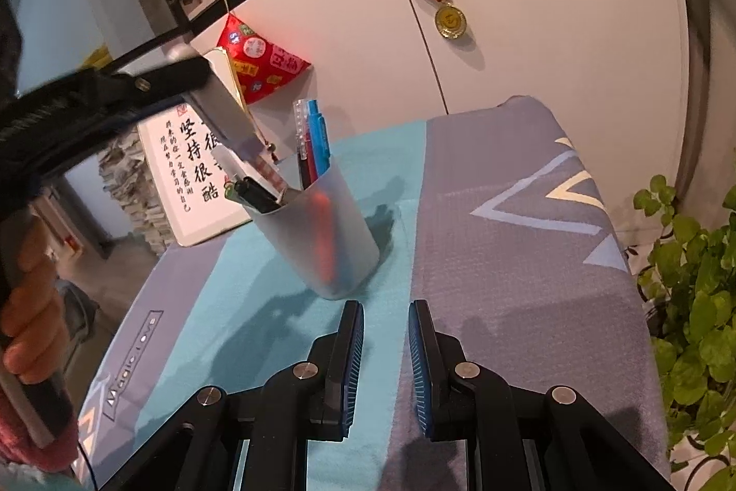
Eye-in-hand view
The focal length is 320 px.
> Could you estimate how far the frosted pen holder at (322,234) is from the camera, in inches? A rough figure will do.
8 in.
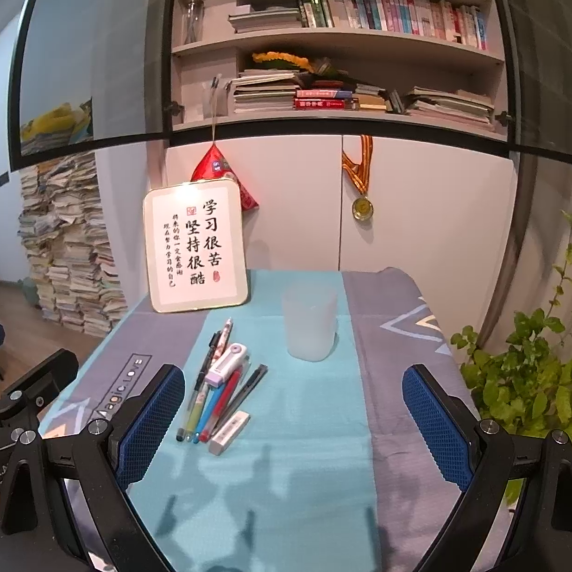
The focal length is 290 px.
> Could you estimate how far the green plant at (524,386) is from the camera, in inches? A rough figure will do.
17 in.
